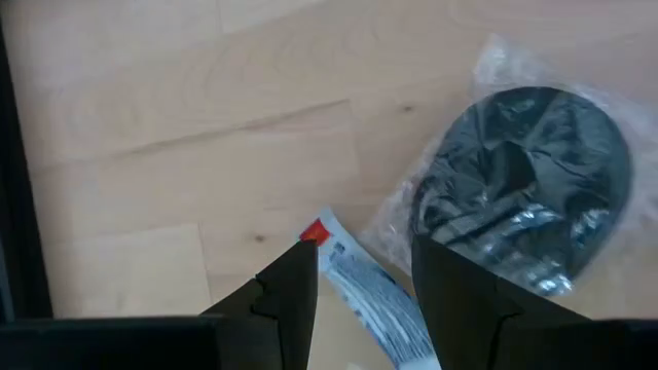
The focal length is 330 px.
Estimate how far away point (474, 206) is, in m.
0.138
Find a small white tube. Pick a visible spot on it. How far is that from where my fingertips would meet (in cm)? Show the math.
Where the fingertips would meet: pixel (362, 246), depth ≈ 11.0 cm
Small white tube: pixel (362, 290), depth ≈ 15.9 cm
Ahead = object depth - fingertip depth = 15.9 - 11.0 = 4.9 cm
Right of the fingertips ≈ 0.5 cm
Down from the fingertips ≈ 3.0 cm
Distance = √(ahead² + right² + down²) = √(4.9² + 0.5² + 3.0²) = 5.8 cm
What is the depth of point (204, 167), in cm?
18.2
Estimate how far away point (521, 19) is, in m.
0.143
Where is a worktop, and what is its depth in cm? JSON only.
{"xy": [153, 154], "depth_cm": 18.9}
